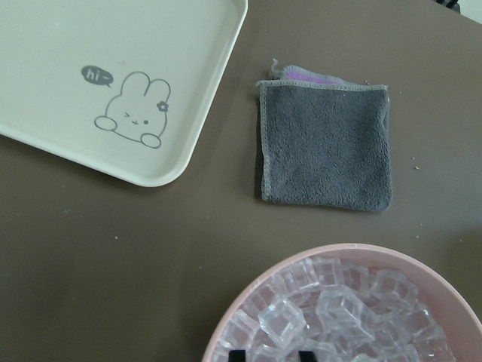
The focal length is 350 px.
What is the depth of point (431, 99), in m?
0.364
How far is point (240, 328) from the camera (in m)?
0.236
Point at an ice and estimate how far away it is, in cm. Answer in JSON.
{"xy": [340, 309], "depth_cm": 25.2}
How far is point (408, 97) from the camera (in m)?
0.360
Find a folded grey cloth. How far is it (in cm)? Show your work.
Pixel: (327, 147)
Edges: (323, 74), (324, 206)
Apparent span = √((324 - 323)² + (206 - 74)²) = 132 px
Actual span ≈ 12.9 cm
Distance from the camera = focal length × actual span / apparent span = 350 × 12.9 / 132 = 34.2 cm
